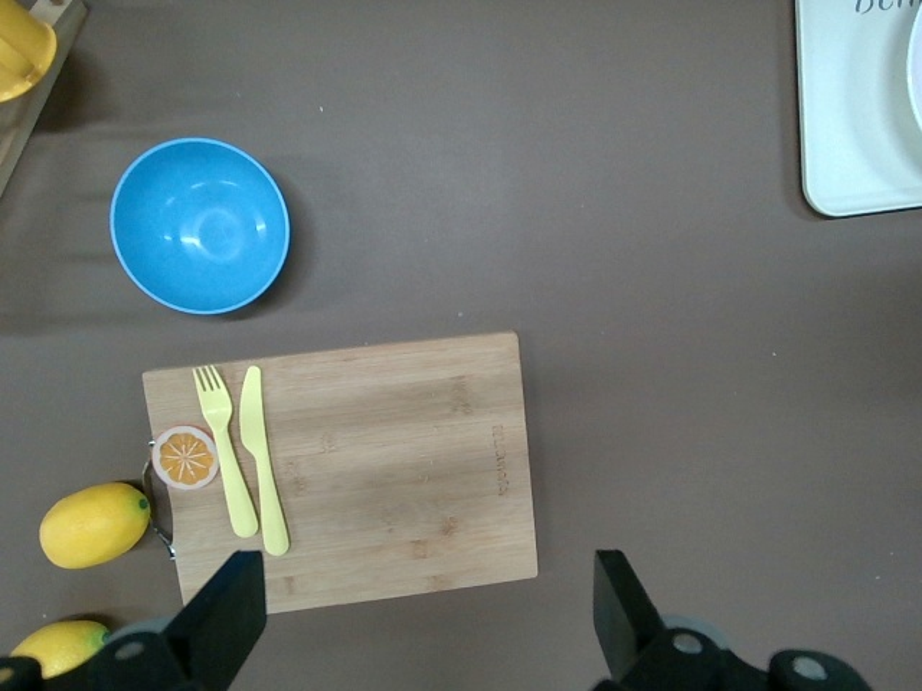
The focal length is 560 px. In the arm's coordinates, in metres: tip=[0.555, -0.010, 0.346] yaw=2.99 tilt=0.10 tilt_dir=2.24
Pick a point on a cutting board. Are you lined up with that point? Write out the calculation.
Cutting board: pixel (398, 445)
Spot straight below the gripper: (427, 364)
Gap right in the image ≈ -0.028 m
Gap up in the image ≈ -0.073 m
Image right, in the arm's axes = (cos(yaw), sin(yaw)) = (cos(2.99), sin(2.99)) = (-0.989, 0.151)
Image up, in the arm's axes = (-sin(yaw), cos(yaw)) = (-0.151, -0.989)
Move = gap right × image right + gap up × image up = -0.028 × (-0.989, 0.151) + (-0.073) × (-0.151, -0.989) = (0.039, 0.068) m
Goal = tip + move = (0.555, -0.010) + (0.039, 0.068) = (0.594, 0.058) m
Distance to move = √(0.039² + 0.068²) = 0.078 m
Lined up (within 0.02 m)? 0.078 ≥ 0.02, so no
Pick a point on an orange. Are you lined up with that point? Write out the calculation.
Orange: pixel (183, 457)
Spot straight below the gripper: (427, 364)
Gap right in the image ≈ -0.215 m
Gap up in the image ≈ -0.074 m
Image right, in the arm's axes = (cos(yaw), sin(yaw)) = (cos(2.99), sin(2.99)) = (-0.989, 0.151)
Image up, in the arm's axes = (-sin(yaw), cos(yaw)) = (-0.151, -0.989)
Move = gap right × image right + gap up × image up = -0.215 × (-0.989, 0.151) + (-0.074) × (-0.151, -0.989) = (0.224, 0.041) m
Goal = tip + move = (0.555, -0.010) + (0.224, 0.041) = (0.779, 0.031) m
Distance to move = √(0.224² + 0.041²) = 0.228 m
Lined up (within 0.02 m)? 0.228 ≥ 0.02, so no
